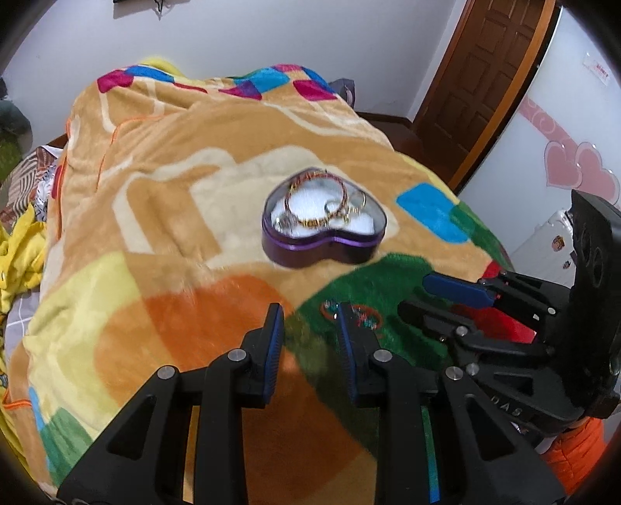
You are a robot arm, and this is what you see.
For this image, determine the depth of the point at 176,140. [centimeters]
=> 23 cm.
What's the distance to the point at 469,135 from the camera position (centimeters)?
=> 138 cm.
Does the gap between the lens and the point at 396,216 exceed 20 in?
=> No.
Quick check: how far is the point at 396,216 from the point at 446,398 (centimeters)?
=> 22 cm.
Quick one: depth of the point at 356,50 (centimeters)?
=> 117 cm.
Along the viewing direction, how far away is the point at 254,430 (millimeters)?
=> 91 mm.
